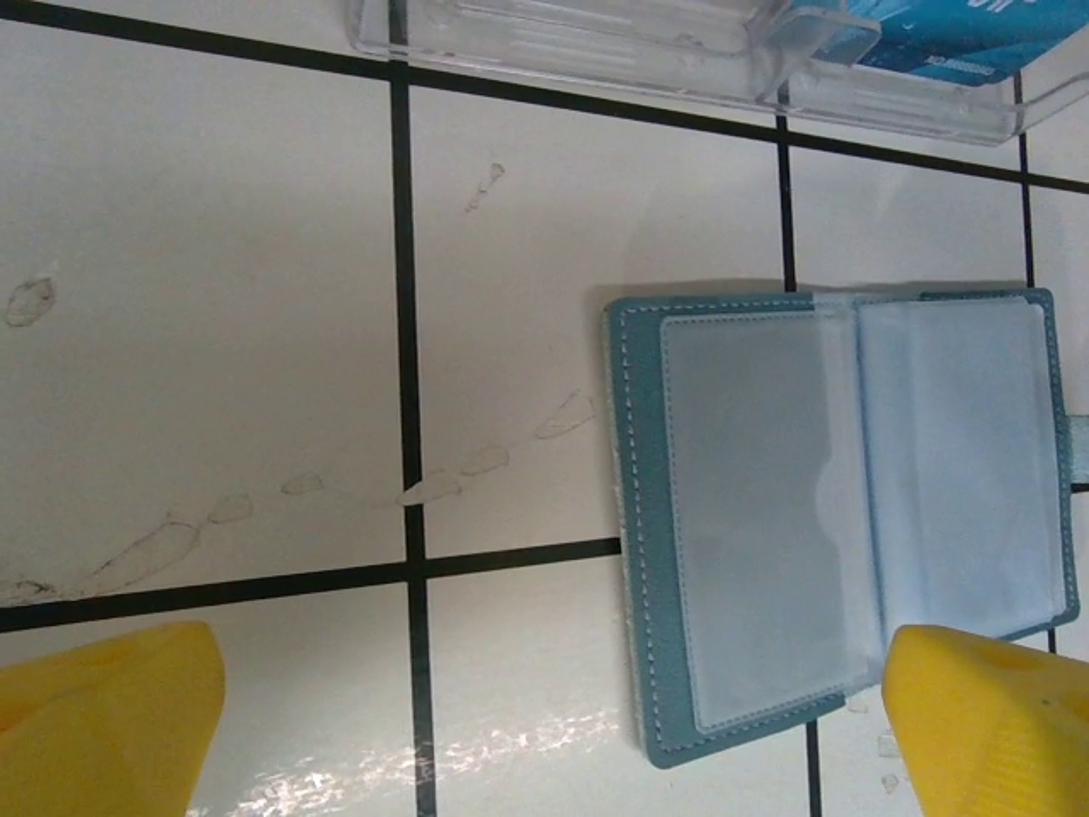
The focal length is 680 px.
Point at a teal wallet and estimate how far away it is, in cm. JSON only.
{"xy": [844, 467], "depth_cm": 16.7}
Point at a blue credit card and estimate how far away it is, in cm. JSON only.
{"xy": [950, 41], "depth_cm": 17.6}
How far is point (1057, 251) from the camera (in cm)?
21.7
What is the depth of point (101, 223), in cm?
11.4
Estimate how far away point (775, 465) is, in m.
0.158
